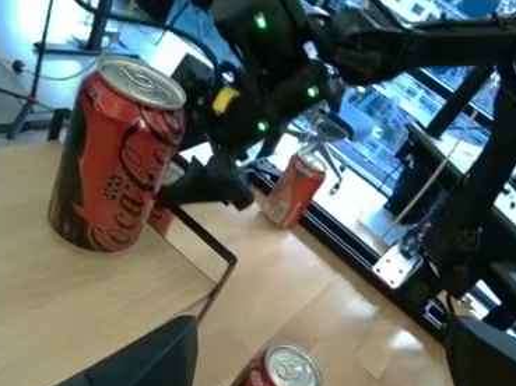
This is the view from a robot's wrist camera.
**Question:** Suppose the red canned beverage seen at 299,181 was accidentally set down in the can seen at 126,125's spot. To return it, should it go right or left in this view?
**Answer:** right

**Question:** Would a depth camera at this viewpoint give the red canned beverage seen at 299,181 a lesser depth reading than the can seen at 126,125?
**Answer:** no

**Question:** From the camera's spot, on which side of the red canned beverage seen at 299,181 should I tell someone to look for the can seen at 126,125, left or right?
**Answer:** left

